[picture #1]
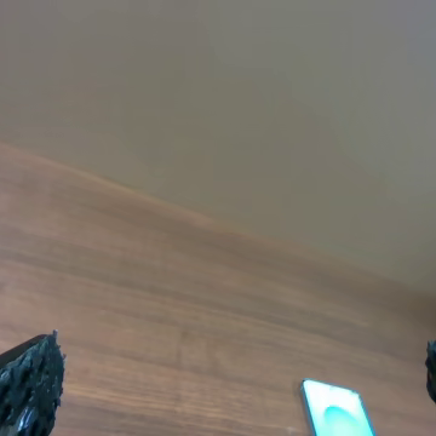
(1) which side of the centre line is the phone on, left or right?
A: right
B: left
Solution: A: right
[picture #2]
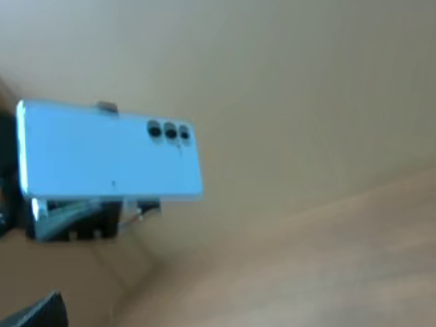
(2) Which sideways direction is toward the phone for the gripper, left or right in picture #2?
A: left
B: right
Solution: A: left
